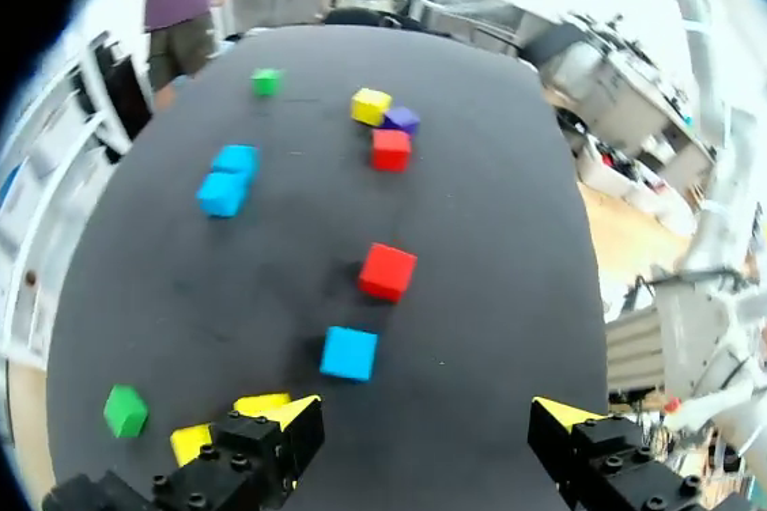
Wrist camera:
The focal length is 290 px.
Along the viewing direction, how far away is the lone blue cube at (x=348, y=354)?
Approx. 17.3 cm.
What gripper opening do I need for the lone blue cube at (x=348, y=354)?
Approx. 3.3 cm.
